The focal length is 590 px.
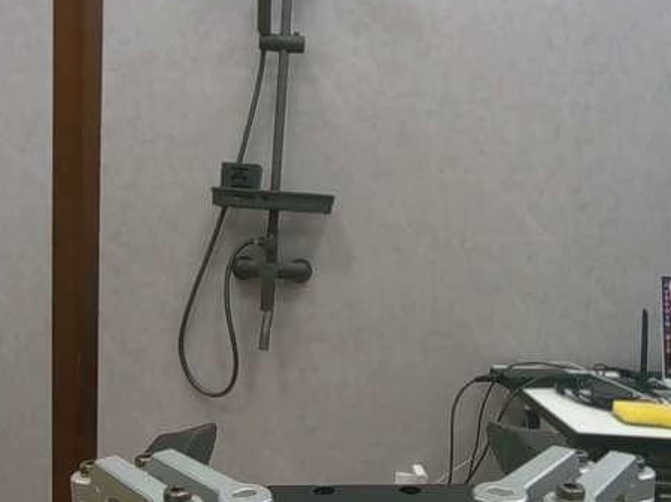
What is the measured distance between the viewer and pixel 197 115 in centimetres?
143.8

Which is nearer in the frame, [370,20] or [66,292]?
[66,292]

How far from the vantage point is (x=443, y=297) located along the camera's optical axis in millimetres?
1472

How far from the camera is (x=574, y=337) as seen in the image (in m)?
1.486

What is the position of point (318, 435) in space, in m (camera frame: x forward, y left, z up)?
(1.471, 0.043, -0.473)

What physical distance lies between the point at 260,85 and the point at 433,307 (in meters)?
0.683

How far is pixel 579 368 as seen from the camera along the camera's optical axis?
4.274ft

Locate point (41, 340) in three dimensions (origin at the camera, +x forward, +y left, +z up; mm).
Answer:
(1441, 738, -224)

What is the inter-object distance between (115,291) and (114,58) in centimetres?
55.4

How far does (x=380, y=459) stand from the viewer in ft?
4.851

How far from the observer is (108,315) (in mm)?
1443

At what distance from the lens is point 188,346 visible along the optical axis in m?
1.453

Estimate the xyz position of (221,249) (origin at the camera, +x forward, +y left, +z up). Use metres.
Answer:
(1.441, 0.279, 0.002)

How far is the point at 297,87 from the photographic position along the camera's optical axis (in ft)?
4.743

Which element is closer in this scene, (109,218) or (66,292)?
(66,292)

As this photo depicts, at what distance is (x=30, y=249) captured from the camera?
143.5 cm

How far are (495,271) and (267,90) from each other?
71.2cm

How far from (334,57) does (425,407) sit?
893mm

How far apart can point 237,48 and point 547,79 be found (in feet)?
2.460

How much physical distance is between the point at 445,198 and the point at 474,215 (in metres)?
0.085
